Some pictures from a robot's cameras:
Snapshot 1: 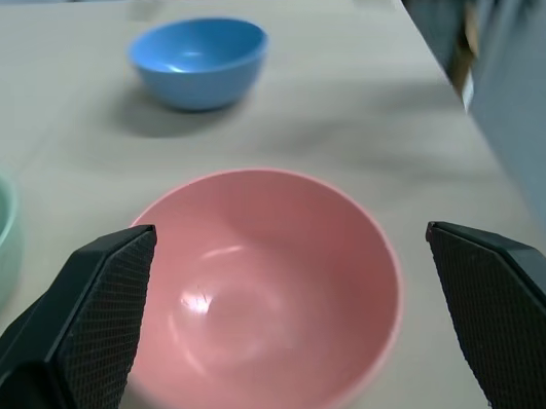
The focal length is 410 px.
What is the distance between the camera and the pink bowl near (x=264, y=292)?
It's 242 millimeters away.
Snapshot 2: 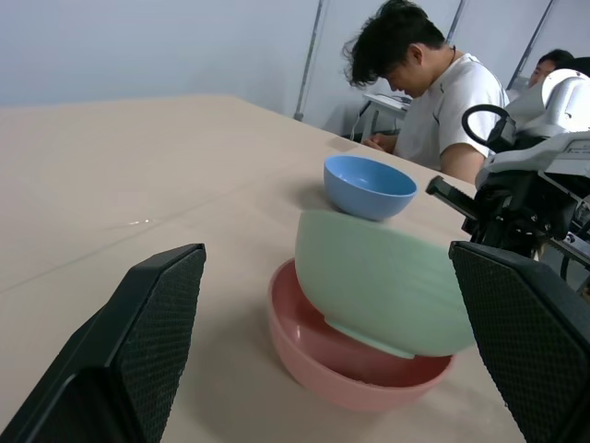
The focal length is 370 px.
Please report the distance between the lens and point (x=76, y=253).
I'd say 313 millimeters.
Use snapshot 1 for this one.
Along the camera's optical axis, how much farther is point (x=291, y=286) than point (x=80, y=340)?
It's 183 millimeters farther away.
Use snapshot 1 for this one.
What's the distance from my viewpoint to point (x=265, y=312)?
Roughly 235 millimeters from the viewpoint.
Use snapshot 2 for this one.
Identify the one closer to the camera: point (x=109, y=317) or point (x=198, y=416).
Point (x=109, y=317).
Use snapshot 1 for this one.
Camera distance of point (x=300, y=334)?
Depth: 222 millimeters.
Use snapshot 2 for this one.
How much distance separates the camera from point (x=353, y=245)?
198 millimeters or so.
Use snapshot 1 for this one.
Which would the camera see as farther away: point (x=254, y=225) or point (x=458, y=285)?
Point (x=254, y=225), by depth.
